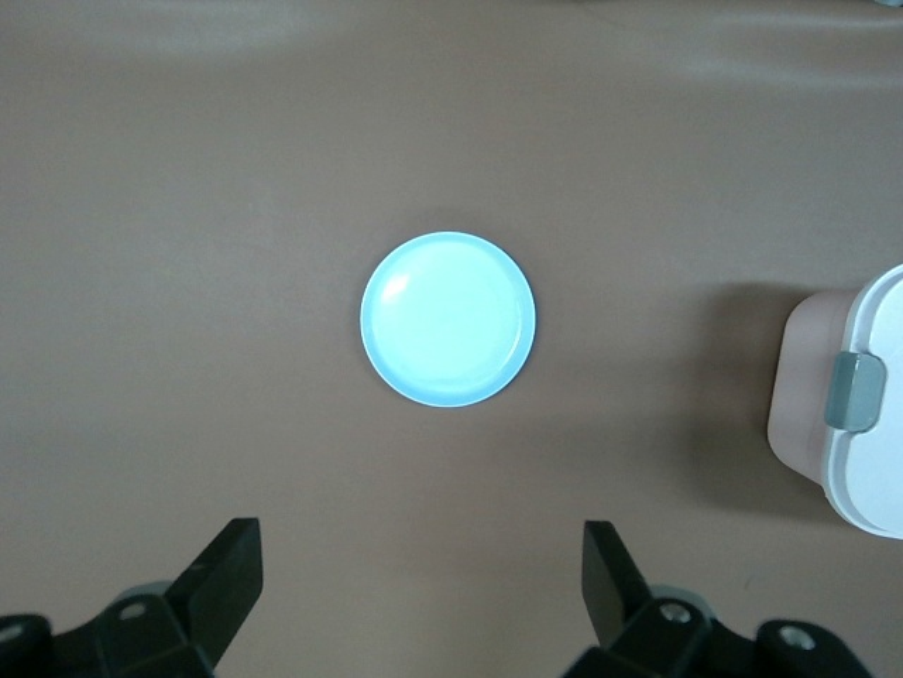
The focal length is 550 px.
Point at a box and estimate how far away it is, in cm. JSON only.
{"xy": [861, 425], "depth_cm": 44.8}
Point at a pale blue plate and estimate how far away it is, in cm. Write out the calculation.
Pixel: (447, 318)
Endpoints: (360, 319), (535, 319)
Apparent size = 535 - 360 = 175 px
True size ≈ 18.8 cm
Depth = focal length × true size / apparent size = 550 × 18.8 / 175 = 59.1 cm
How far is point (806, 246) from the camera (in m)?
0.597
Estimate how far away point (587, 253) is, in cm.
59.6
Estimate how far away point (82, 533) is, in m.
0.612
